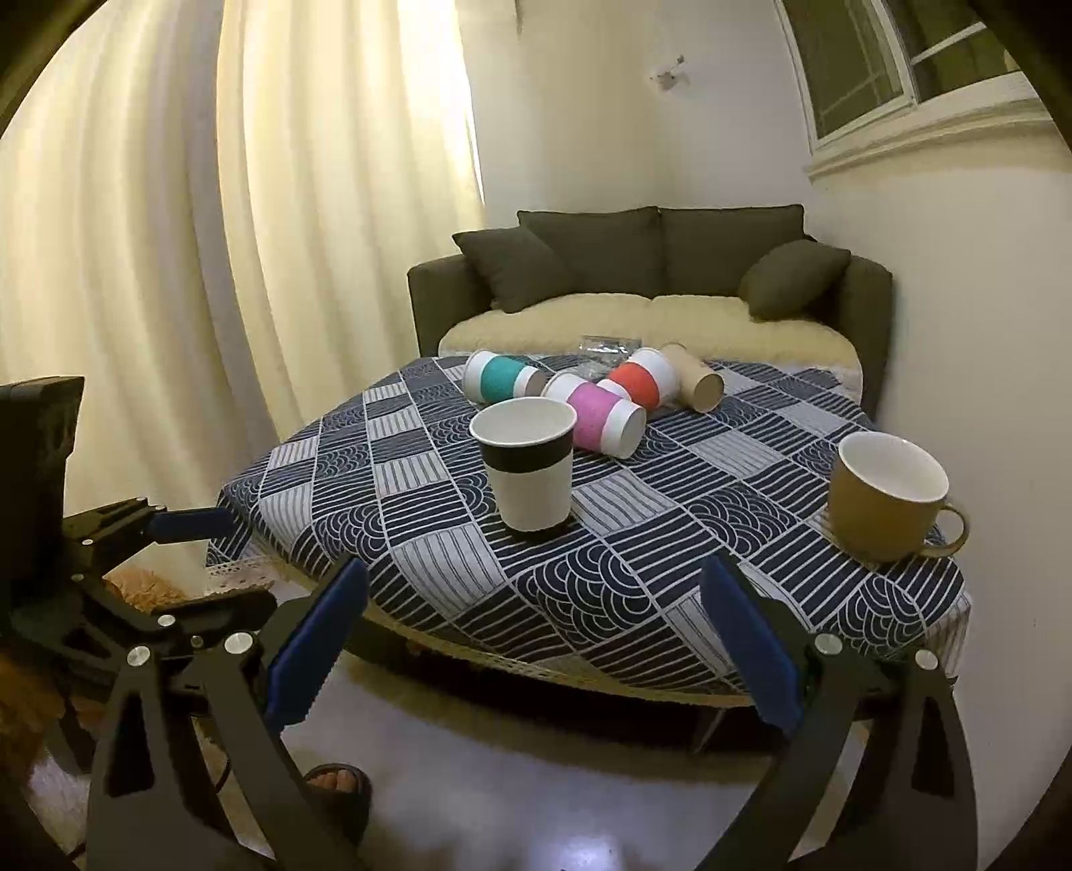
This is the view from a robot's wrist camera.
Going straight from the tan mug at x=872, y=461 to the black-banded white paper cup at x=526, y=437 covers 280 mm.
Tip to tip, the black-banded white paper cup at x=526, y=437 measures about 100 mm.
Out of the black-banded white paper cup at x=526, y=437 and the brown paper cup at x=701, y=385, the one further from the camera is the brown paper cup.
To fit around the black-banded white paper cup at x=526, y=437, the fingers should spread 59 mm.
